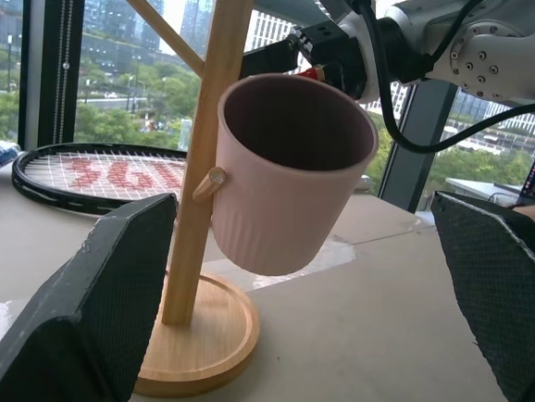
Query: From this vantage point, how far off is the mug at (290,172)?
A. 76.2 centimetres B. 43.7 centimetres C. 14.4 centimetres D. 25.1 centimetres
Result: C
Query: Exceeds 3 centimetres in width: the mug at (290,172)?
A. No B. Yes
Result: B
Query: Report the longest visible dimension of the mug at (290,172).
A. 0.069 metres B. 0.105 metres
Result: B
